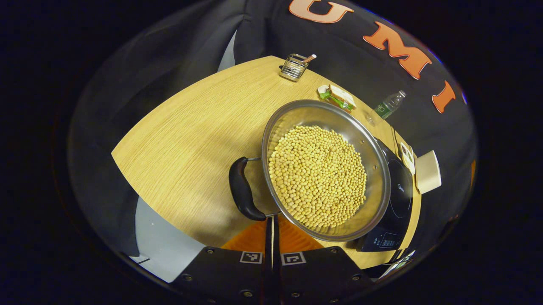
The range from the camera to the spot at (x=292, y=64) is 324 mm.
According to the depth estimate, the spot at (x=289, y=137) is 224 mm from the camera.
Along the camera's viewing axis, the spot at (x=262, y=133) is 234 mm out.
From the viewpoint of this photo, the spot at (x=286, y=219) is 120 mm away.
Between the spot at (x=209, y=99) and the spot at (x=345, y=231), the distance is 356 mm.
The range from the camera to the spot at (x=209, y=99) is 234 mm.
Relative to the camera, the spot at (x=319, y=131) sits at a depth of 247 mm.
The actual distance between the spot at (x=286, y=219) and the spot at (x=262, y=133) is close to 165 mm.
